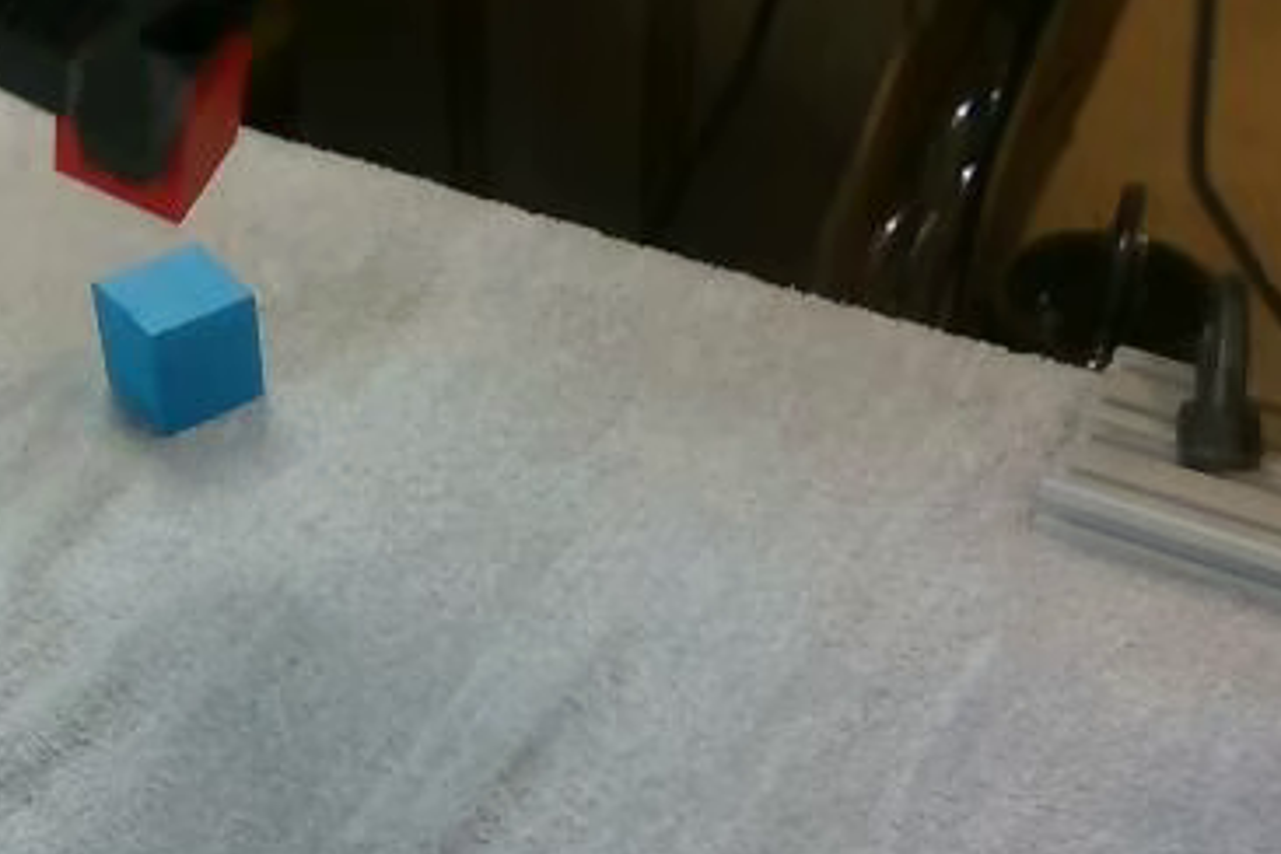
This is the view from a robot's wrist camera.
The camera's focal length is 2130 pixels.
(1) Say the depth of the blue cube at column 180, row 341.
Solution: 56.1 centimeters
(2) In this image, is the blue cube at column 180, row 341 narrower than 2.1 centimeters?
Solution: no
